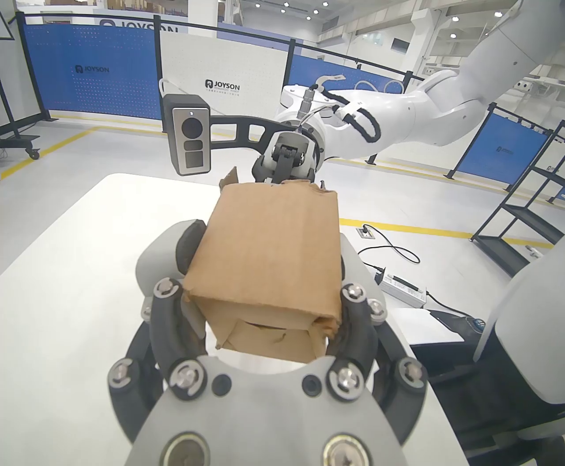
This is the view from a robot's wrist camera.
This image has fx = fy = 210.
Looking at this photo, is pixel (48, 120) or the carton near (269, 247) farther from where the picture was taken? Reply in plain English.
Between pixel (48, 120) and the carton near (269, 247), the object deeper in the scene is pixel (48, 120).
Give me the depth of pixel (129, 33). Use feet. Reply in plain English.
The depth of pixel (129, 33) is 6.6 feet.
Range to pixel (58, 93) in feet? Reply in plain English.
From the lens, pixel (58, 93) is about 7.5 feet away.
